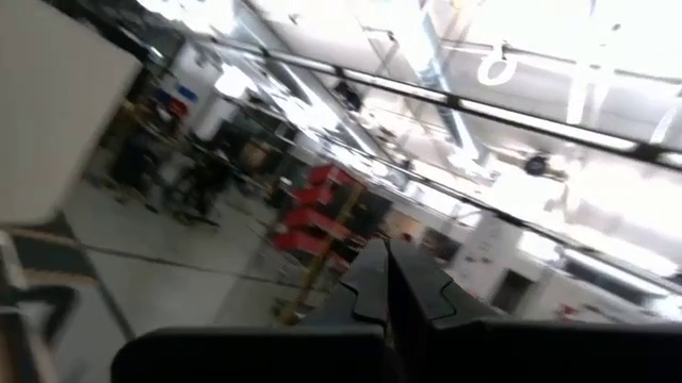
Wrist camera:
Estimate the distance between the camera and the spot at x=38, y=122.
About 38 cm from the camera.

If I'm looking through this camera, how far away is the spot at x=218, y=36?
I'd say 432 cm.

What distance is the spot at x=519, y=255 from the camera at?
The spot at x=519, y=255 sits about 356 cm away.

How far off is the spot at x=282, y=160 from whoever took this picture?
Maybe 480 cm.

